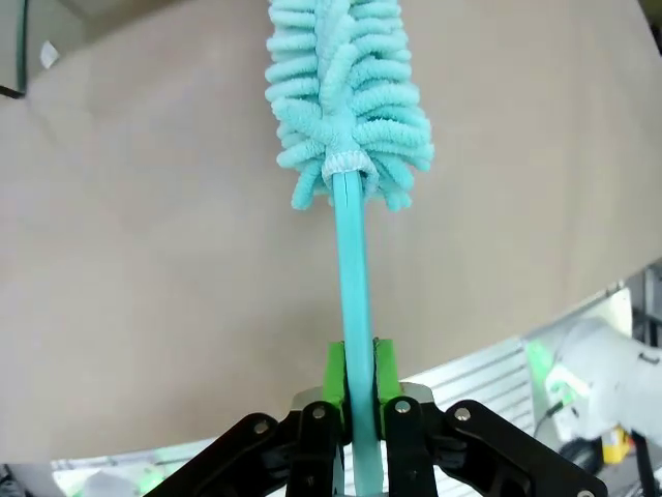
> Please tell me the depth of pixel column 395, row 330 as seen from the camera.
About 33.4 centimeters from the camera.
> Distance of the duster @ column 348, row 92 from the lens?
About 11.4 centimeters.
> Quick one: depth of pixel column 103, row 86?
Depth: 28.2 centimeters.
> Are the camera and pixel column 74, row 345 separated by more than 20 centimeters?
Yes
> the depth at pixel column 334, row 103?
Somewhere near 11.2 centimeters.
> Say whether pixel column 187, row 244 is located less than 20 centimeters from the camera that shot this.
No
